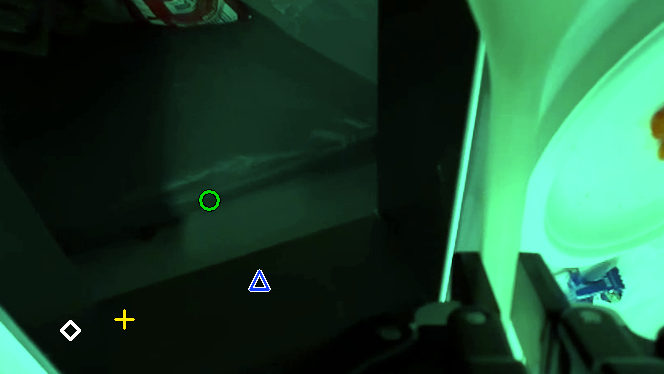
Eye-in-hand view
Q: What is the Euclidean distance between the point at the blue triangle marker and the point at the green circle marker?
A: about 15.0 cm
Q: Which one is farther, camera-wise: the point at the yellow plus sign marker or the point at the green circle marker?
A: the point at the green circle marker
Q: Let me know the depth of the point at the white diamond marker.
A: about 24.0 cm
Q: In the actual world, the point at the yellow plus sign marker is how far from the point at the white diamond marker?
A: about 4.9 cm
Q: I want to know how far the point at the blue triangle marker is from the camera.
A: about 30.1 cm
